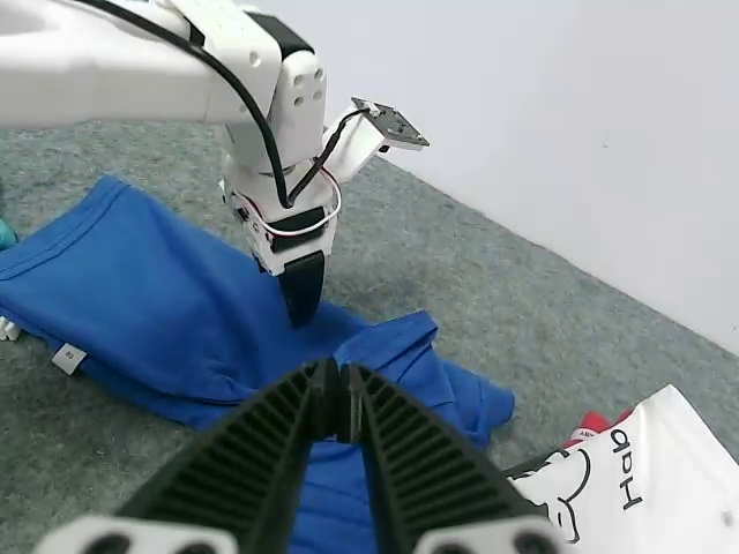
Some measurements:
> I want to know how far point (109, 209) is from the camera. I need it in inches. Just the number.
16
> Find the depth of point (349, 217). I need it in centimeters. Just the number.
51
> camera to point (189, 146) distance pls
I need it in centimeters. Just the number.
50
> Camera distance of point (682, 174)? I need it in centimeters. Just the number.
51
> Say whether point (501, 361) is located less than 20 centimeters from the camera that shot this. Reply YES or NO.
NO
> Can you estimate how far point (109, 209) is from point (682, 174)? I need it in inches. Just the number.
20
